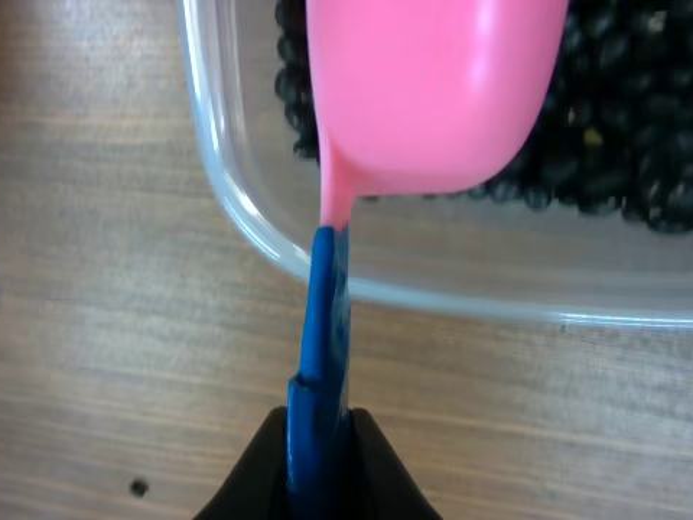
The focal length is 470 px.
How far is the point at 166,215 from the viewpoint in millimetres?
198

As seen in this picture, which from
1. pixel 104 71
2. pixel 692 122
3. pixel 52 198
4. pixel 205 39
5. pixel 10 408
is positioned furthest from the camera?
pixel 10 408

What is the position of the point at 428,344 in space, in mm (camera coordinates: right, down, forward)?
(35, 37, 205)

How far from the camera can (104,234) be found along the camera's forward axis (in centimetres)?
20.7

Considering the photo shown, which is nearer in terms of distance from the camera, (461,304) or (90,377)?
(461,304)

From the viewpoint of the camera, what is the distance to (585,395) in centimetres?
20.3

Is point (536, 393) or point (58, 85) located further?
point (536, 393)

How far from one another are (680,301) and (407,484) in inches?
6.46

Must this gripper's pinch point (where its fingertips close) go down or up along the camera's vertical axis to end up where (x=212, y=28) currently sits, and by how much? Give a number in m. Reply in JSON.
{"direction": "up", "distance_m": 0.084}

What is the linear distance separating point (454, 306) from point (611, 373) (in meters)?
0.070

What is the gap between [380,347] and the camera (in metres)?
0.210

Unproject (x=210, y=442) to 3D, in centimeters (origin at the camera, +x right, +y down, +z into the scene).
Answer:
(-7.5, 10.1, 25.4)

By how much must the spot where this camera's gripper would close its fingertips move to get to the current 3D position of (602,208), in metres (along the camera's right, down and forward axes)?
(0.077, -0.049, 0.040)

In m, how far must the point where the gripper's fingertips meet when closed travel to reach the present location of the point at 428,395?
0.132

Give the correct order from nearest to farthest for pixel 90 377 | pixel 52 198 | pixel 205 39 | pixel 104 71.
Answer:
pixel 205 39, pixel 104 71, pixel 52 198, pixel 90 377

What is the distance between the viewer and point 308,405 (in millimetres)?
72

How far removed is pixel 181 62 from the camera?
0.558 ft

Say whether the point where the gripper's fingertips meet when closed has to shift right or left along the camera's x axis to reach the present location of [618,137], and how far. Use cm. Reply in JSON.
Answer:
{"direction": "right", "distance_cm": 8.0}

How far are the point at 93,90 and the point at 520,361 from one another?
20.7cm

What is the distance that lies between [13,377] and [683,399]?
1.102ft

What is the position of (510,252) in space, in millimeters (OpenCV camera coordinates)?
(62, -3, 182)

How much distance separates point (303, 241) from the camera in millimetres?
193

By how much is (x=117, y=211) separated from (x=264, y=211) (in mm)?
69

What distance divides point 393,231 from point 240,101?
76mm

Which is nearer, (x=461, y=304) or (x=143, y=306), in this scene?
(x=461, y=304)

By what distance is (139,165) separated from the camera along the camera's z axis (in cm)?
19.0

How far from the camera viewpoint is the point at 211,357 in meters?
0.228
